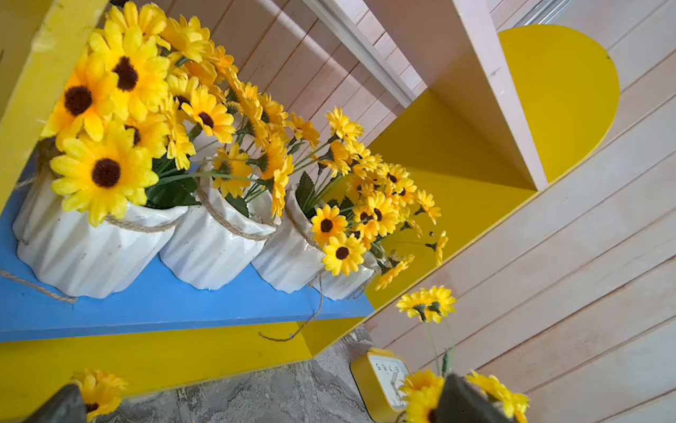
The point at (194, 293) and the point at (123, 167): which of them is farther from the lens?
The point at (194, 293)
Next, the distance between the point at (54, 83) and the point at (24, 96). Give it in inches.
Approx. 0.4 inches
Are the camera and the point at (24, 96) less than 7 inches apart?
Yes
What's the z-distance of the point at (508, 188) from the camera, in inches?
Approx. 19.2 inches
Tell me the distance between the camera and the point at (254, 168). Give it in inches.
Approx. 9.6 inches
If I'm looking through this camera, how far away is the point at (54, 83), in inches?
Approx. 3.6 inches
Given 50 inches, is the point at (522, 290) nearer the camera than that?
Yes
